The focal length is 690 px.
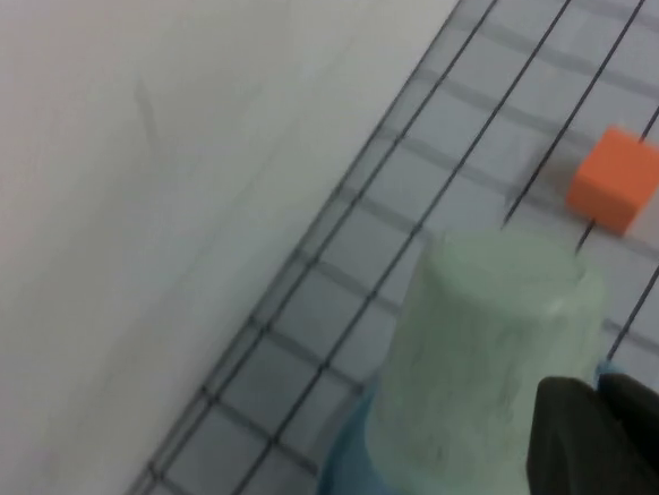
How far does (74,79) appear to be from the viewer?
215 mm

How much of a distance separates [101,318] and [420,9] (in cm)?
25.6

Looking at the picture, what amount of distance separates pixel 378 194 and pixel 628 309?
0.503 feet

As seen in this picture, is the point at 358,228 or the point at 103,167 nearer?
the point at 103,167

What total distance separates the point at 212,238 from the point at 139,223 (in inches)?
2.21

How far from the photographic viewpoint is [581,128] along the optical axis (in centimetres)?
41.6

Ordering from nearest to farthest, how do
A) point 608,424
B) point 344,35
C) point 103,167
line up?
point 608,424, point 103,167, point 344,35

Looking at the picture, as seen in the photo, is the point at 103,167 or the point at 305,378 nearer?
the point at 103,167

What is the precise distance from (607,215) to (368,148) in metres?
0.14

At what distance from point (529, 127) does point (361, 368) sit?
0.585ft

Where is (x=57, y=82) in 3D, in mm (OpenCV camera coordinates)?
(-83, -50, 210)

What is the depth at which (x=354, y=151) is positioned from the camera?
426 millimetres

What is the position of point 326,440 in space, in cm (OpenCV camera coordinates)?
(-0.2, 10.3, 36.8)

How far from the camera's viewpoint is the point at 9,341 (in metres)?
0.25

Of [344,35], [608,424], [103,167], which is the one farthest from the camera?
[344,35]

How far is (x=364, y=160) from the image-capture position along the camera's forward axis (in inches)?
16.94

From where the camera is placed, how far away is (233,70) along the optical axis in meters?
0.28

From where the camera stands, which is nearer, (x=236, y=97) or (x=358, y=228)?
(x=236, y=97)

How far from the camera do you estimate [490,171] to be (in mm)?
414

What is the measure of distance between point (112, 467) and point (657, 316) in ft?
0.97

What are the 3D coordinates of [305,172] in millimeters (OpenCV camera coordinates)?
(-13, -41, 381)

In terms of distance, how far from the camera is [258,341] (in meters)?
0.40

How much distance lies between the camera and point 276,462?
1.201 feet
